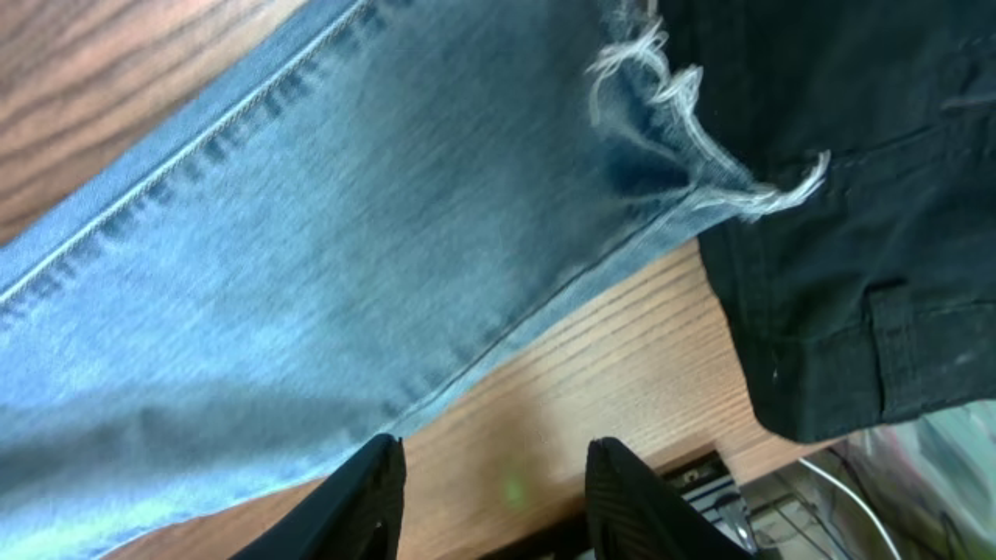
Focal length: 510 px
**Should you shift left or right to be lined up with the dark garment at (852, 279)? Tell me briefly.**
Looks like right.

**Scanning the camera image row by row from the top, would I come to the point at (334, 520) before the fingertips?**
No.

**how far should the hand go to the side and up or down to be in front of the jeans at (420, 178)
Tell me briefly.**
It needs 29 mm left and 24 mm up.

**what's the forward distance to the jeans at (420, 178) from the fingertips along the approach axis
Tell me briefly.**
125 mm.

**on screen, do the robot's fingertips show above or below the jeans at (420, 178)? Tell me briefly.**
The robot's fingertips appear below the jeans at (420, 178) in the picture.

